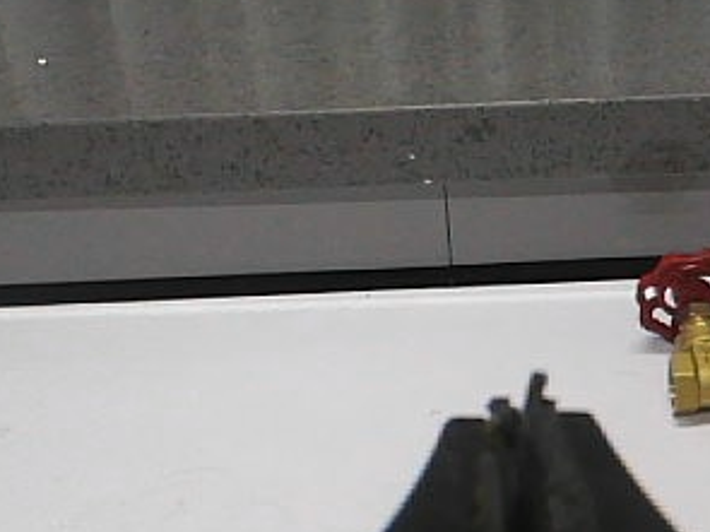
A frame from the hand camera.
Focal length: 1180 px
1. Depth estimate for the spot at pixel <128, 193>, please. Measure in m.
0.605 m.
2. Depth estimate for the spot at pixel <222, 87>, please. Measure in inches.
24.1 in.
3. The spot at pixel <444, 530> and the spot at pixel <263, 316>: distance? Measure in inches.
19.6 in.
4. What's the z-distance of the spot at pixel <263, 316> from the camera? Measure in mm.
594 mm.
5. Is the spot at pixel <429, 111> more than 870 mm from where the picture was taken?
No.
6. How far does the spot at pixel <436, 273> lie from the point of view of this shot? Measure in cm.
60.8 cm.
